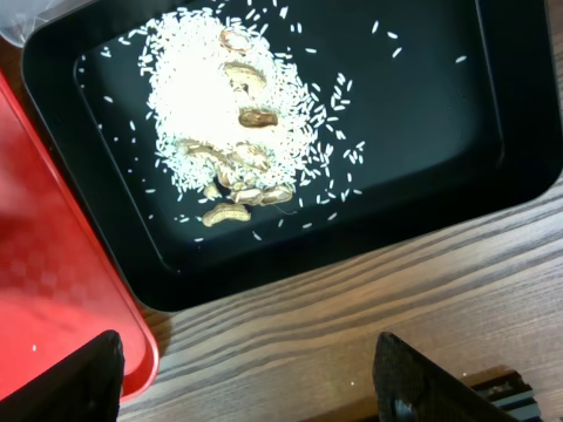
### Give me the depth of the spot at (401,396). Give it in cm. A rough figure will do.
Roughly 8 centimeters

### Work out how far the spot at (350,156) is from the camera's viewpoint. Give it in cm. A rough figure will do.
Roughly 25 centimeters

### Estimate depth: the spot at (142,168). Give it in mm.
Roughly 253 millimeters

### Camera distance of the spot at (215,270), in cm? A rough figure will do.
Roughly 27 centimeters

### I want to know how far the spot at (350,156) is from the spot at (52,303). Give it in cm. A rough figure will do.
Roughly 25 centimeters

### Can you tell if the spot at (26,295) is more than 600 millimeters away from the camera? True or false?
False

